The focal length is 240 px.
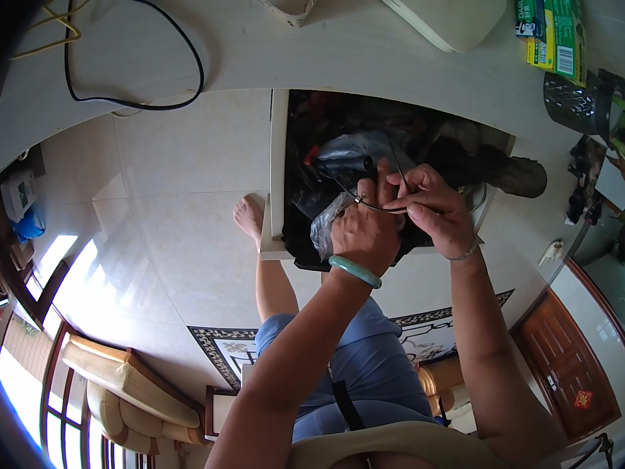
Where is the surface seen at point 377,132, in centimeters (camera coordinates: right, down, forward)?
(8.5, -13.7, 29.6)

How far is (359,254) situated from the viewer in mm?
260

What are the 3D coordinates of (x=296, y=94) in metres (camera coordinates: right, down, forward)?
(-0.029, -0.209, 0.319)

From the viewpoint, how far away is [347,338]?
47.0 centimetres

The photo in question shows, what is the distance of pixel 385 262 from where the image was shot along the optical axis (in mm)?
269

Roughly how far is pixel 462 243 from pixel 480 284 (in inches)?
2.82

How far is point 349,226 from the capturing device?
0.269 meters

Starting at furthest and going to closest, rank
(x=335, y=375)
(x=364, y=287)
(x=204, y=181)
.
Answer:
(x=204, y=181) > (x=335, y=375) > (x=364, y=287)

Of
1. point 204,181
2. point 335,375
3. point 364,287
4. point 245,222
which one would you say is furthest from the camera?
point 245,222

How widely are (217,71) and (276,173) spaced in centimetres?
15.4

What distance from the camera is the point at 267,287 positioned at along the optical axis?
0.661 meters

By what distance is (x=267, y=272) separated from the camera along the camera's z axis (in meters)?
0.698

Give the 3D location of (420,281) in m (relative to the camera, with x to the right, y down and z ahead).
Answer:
(0.546, 0.242, 1.127)

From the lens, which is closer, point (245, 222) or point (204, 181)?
point (204, 181)

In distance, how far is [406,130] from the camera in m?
0.335

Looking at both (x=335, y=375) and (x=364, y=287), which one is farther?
(x=335, y=375)

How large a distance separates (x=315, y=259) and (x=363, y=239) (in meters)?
0.077

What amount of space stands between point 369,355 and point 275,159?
1.285 feet

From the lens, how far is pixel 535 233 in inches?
38.37

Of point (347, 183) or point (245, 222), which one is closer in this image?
point (347, 183)

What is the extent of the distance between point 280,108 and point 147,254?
34.13 inches

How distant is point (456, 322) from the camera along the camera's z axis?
0.282 metres

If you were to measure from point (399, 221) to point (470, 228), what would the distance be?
0.293 ft
